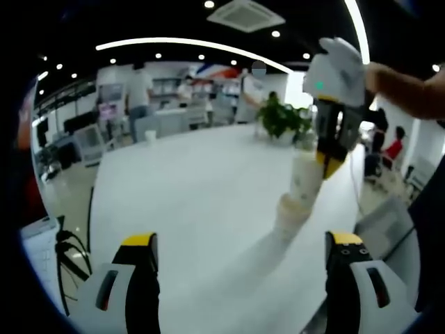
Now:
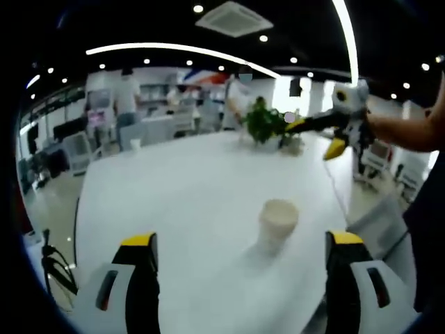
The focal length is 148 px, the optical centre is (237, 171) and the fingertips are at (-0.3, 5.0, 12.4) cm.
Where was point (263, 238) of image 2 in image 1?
[274, 232]
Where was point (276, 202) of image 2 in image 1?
[289, 197]
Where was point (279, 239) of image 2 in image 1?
[288, 234]
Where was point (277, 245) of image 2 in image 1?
[285, 242]
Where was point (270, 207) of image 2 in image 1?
[282, 202]
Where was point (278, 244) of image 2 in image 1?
[286, 241]
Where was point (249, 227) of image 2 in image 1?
[259, 222]
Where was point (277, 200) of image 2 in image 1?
[290, 195]
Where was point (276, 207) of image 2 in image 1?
[288, 202]
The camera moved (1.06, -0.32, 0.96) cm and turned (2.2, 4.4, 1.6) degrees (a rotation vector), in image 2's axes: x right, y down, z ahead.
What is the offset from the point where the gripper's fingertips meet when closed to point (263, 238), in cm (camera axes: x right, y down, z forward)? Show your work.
Match in image 1: (274, 232)
Lens distortion: small
Corrected for the turn = (274, 232) rotated by (-2.2, -4.4, -1.6) degrees = (264, 237)
Disparity in x = 264 - 263 = 1 px, too small to triangulate
Depth by eye: about 27.7 cm
Right of the camera: about 5.3 cm
Down from the camera: about 13.8 cm
Offset = (right, down, depth) - fingertips = (5.3, 13.8, 27.7) - (-0.3, 5.0, 12.4) = (5.6, 8.8, 15.3) cm
Is that point where the fingertips would close? no
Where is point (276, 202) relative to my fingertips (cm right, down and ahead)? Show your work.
Match in image 1: (289, 197)
Lens distortion: small
Corrected for the turn = (289, 197) rotated by (-2.2, -4.4, -1.6) degrees = (278, 201)
Disparity in x = 278 - 276 = 2 px, too small to triangulate
Depth by eye: about 29.1 cm
Right of the camera: about 8.0 cm
Down from the camera: about 6.5 cm
Offset = (right, down, depth) - fingertips = (8.0, 6.5, 29.1) - (-0.3, 5.0, 12.4) = (8.3, 1.5, 16.7) cm
Is that point where the fingertips would close? no
